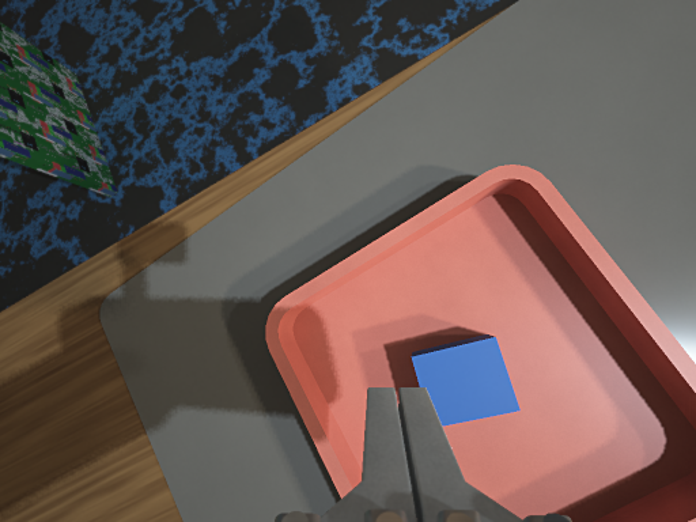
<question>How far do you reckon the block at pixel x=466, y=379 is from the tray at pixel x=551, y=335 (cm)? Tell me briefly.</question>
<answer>Looks like 5.9 cm.</answer>
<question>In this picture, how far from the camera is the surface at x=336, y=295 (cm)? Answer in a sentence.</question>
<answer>It's 22.0 cm away.</answer>
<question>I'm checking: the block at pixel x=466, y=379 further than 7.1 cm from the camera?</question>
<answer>Yes</answer>
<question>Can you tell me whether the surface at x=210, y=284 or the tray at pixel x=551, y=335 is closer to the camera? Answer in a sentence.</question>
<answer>The tray at pixel x=551, y=335 is in front.</answer>
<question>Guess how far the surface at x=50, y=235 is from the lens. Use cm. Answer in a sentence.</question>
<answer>The camera is 124.7 cm from the surface at x=50, y=235.</answer>
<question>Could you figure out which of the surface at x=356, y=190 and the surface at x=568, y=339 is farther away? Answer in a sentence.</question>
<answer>The surface at x=356, y=190, it's more distant.</answer>
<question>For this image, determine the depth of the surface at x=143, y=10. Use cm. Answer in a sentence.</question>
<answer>The surface at x=143, y=10 sits about 131.5 cm away.</answer>
